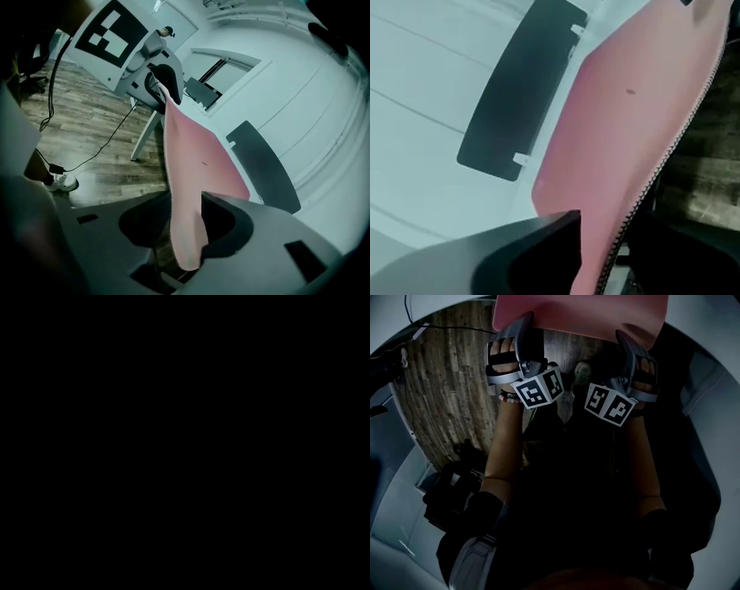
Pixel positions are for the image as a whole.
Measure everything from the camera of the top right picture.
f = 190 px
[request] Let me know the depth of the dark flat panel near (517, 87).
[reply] 76.6 cm
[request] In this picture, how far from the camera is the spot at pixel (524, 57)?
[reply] 75.7 cm
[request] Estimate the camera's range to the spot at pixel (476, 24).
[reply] 81.9 cm
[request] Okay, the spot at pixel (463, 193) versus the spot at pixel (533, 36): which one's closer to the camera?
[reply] the spot at pixel (533, 36)
